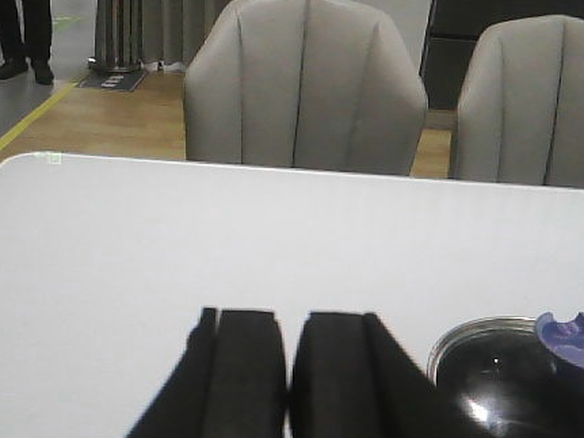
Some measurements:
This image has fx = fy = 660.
Estimate depth: the spot at pixel (376,395). Give it in cm. No need to be exact. Use a full sentence.
=> Relative to the camera, the spot at pixel (376,395) sits at a depth of 9 cm.
How much farther than the spot at pixel (137,168) is the spot at pixel (206,121) from the camera, in cm? No need to be exact. Use a full sentence.
=> The distance from the camera to the spot at pixel (206,121) exceeds that to the spot at pixel (137,168) by 37 cm.
Is the separation between the spot at pixel (316,195) and the camera under 120 cm? (Y/N)
=> Y
Looking at this photo, is the spot at pixel (229,326) or the spot at pixel (449,414) farther from where the picture was taken? Use a full sentence.
=> Of the spot at pixel (229,326) and the spot at pixel (449,414), the more distant from the viewpoint is the spot at pixel (229,326).
